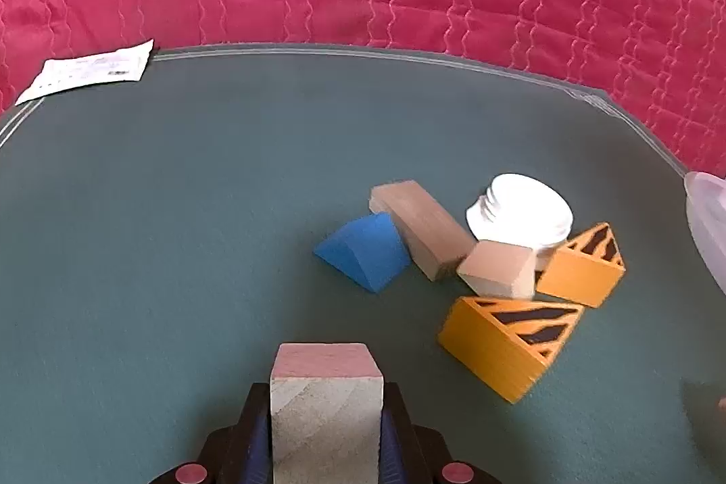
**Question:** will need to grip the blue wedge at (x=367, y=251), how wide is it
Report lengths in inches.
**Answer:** 1.3 in

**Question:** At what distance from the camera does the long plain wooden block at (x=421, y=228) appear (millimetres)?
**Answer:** 195 mm

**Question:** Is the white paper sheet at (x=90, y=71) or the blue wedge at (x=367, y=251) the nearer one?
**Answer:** The blue wedge

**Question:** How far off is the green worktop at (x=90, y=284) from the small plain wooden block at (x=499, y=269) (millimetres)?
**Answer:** 187 mm

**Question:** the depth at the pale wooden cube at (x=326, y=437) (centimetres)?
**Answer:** 10.7 cm

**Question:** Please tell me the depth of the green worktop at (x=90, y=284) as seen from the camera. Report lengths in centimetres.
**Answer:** 17.4 cm

